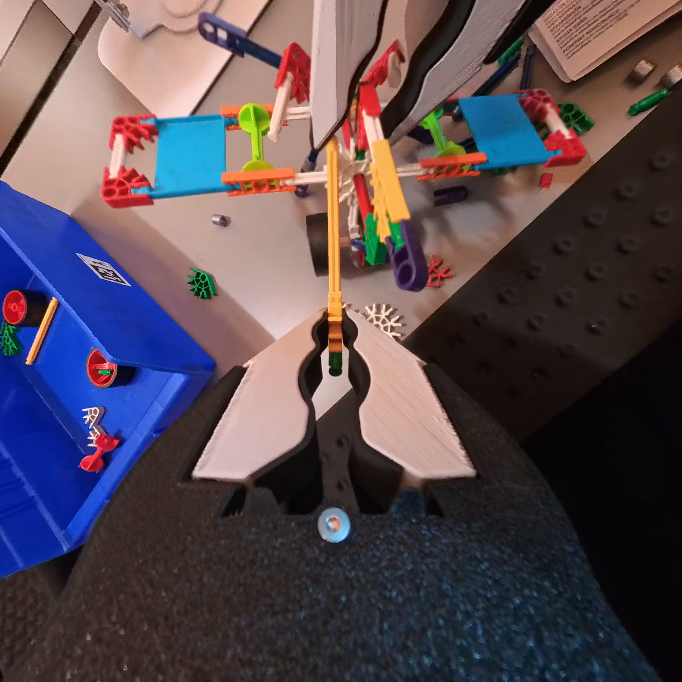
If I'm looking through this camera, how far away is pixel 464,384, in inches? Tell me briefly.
The distance between the lens and pixel 464,384 is 8 in.
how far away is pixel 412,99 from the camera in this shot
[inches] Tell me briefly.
Pixel 412,99 sits 5 in from the camera.
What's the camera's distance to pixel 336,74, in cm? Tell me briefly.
From where the picture was taken, pixel 336,74 is about 11 cm away.
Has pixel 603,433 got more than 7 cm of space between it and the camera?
yes
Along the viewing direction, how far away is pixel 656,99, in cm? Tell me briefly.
The range from the camera to pixel 656,99 is 18 cm.
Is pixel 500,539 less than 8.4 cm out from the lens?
yes
